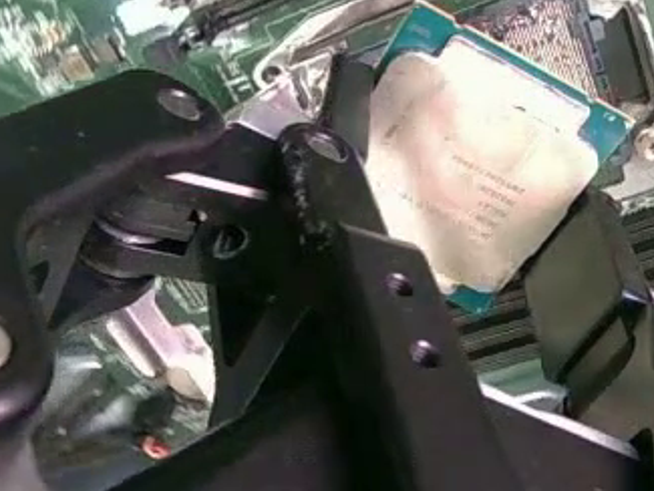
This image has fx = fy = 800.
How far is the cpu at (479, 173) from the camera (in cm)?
15.0
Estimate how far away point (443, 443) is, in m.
0.071
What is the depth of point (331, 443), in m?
0.075
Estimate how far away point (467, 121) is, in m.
0.145
